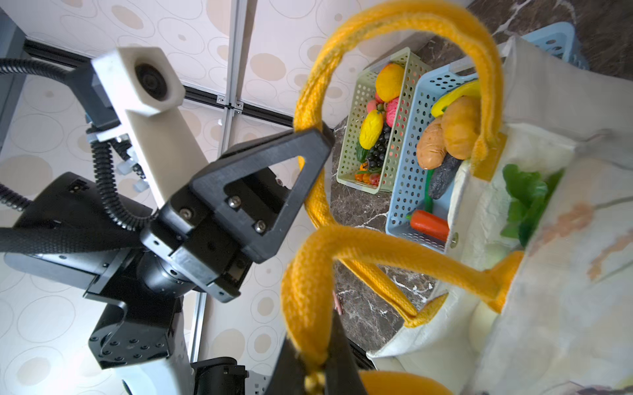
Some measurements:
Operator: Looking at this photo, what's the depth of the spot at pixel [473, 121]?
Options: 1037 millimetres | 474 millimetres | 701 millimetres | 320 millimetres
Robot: 320 millimetres
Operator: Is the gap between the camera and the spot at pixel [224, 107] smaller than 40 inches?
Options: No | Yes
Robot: Yes
